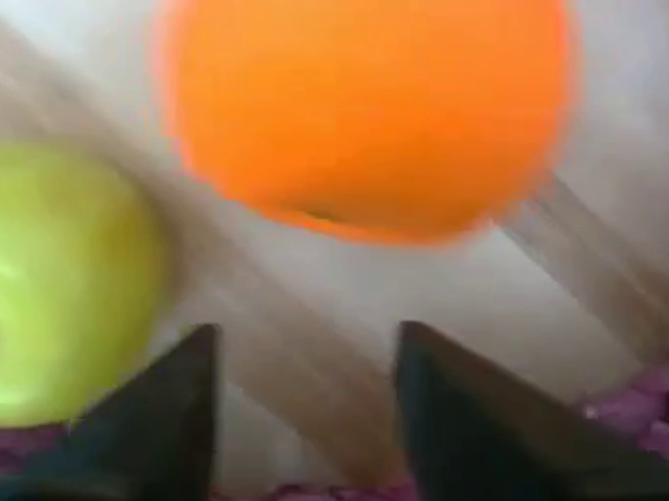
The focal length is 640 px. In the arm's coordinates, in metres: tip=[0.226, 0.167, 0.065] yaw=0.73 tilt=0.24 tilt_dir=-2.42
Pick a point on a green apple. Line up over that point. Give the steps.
Green apple: pixel (8, 278)
Spot straight below the gripper: (347, 218)
Error right in the picture ≈ -0.063 m
Error up in the picture ≈ 0.003 m
Picture right, in the arm's axes = (cos(yaw), sin(yaw)) = (cos(0.73), sin(0.73)) = (0.745, 0.667)
Picture up, in the arm's axes = (-sin(yaw), cos(yaw)) = (-0.667, 0.745)
Move = error right × picture right + error up × picture up = -0.063 × (0.745, 0.667) + 0.003 × (-0.667, 0.745) = (-0.049, -0.040) m
Goal = tip + move = (0.226, 0.167) + (-0.049, -0.040) = (0.177, 0.127) m
Distance to move = √((-0.049)² + (-0.040)²) = 0.063 m
Lined up to begin with (within 0.02 m)? 0.063 ≥ 0.02, so no
